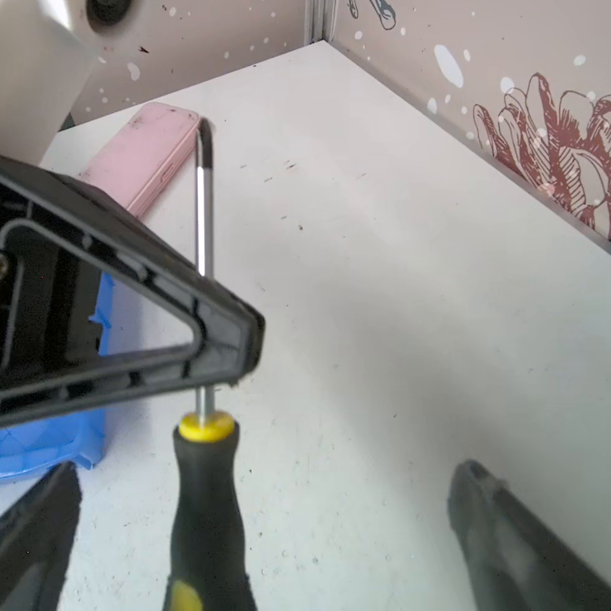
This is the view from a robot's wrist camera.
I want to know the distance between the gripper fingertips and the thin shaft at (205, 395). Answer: 25 millimeters.
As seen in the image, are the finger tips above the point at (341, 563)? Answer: Yes.
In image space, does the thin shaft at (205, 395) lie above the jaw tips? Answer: Yes.
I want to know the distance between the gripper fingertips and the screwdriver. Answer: 29 millimeters.
